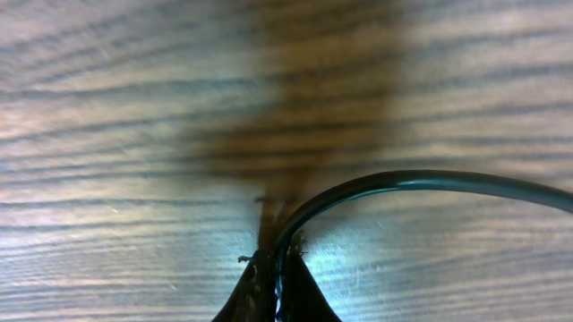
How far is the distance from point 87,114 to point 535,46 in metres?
0.115

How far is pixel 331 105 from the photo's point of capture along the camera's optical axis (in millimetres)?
76

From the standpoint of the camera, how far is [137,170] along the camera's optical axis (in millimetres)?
87

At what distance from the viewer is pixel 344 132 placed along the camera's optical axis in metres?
0.079

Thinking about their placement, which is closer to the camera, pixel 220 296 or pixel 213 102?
pixel 213 102

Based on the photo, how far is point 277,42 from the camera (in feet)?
0.228

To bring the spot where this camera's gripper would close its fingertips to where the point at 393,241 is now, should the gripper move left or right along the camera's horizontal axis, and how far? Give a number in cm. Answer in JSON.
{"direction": "right", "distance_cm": 3.6}

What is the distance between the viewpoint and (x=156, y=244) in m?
0.099

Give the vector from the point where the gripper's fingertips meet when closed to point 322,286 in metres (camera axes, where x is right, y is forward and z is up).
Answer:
(0.014, 0.009, -0.011)

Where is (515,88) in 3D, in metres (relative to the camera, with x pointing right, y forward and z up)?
(0.058, 0.072, 0.018)

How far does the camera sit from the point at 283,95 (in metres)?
0.075

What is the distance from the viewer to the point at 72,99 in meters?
0.078

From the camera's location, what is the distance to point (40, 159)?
0.285 feet

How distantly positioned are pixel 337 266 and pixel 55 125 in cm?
9.7

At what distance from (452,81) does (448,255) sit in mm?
58

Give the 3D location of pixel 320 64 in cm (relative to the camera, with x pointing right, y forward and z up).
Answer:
(0.9, 7.1, 2.3)

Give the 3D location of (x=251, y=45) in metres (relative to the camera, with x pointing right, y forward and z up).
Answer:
(-0.008, 0.070, 0.028)

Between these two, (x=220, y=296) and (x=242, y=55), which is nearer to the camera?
(x=242, y=55)

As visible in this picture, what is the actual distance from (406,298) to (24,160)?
134 mm

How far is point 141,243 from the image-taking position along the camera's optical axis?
0.326 feet

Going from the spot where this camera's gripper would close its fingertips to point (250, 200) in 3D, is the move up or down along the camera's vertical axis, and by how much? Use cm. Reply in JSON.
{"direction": "up", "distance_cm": 2.2}

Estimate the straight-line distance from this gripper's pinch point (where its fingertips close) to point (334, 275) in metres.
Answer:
0.020

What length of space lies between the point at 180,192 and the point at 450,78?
0.267 feet

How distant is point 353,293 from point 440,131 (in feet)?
0.211

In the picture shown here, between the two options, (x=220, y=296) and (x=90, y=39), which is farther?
(x=220, y=296)
